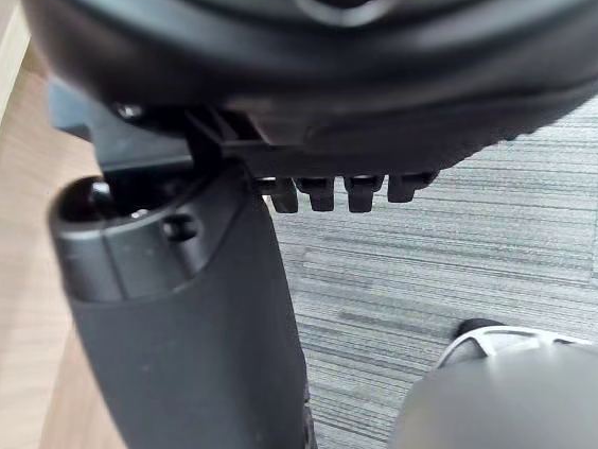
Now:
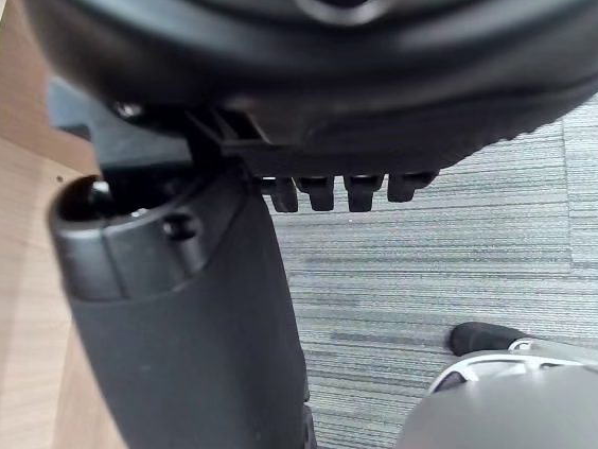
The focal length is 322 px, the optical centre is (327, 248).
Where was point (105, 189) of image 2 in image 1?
on the gripper
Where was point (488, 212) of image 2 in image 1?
[514, 212]
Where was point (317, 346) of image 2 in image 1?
[324, 323]
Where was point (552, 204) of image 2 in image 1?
[581, 211]
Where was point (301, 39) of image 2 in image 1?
on the gripper
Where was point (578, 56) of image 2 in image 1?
on the gripper
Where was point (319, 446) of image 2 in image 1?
[314, 418]
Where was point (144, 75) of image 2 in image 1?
on the gripper
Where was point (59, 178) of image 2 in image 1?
hidden
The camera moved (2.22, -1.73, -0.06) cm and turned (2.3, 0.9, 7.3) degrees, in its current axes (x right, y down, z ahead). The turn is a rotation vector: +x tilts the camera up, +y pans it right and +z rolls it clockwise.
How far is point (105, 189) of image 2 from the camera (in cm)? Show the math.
Match in image 1: it moves with the camera, so can't triangulate
Depth by eye ≈ 5.6 cm
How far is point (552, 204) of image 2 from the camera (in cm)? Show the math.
Match in image 1: (581, 211)
Lens distortion: small
With the camera's turn undone = (581, 211) rotated by (-2.3, -0.9, -7.3) degrees = (566, 193)
Shift in x = 566 - 552 = 14 px
Pixels from centre = 566 - 327 = 239 px
Depth = (focal length · move right - pixels from centre · move ahead) / shift = (322 · 2.22 - 239 · (-0.06)) / 14 = (714.84 - (-14.34)) / 14 = 729.18 / 14 = 52.1 cm
